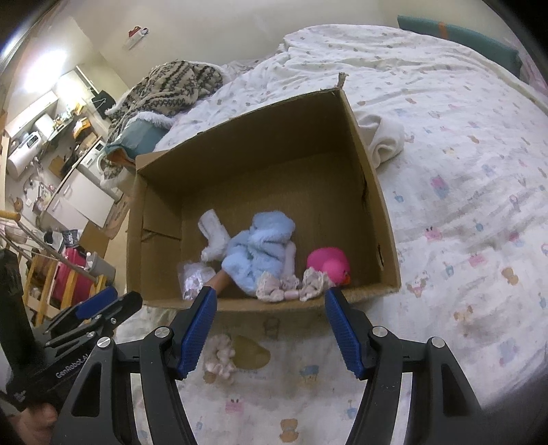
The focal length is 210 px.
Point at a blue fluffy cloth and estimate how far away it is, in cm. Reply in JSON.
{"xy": [256, 251], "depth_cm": 21.1}
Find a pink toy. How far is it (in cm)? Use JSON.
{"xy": [329, 260], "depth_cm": 20.0}
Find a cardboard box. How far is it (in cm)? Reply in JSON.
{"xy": [295, 156], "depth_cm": 26.6}
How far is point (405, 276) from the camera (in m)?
0.186
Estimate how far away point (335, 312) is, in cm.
9.5
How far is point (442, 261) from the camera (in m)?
0.171
